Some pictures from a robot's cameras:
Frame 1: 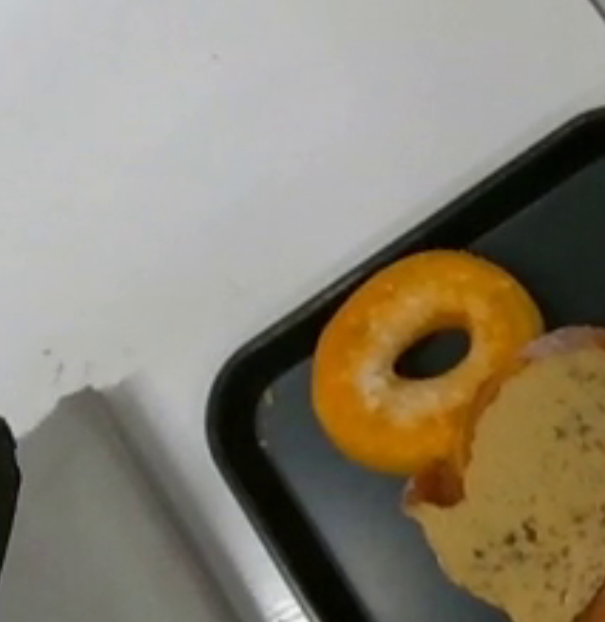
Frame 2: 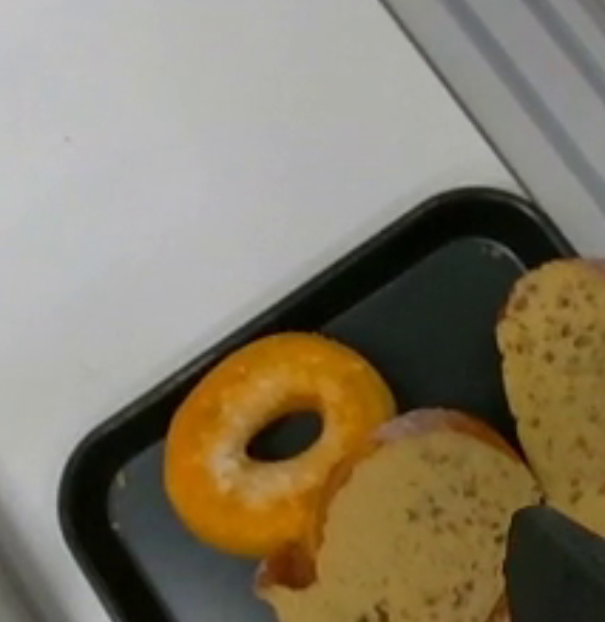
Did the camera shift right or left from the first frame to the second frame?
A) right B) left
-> A
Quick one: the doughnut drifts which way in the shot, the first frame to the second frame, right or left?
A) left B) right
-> A
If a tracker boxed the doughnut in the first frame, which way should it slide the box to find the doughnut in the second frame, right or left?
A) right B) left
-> B
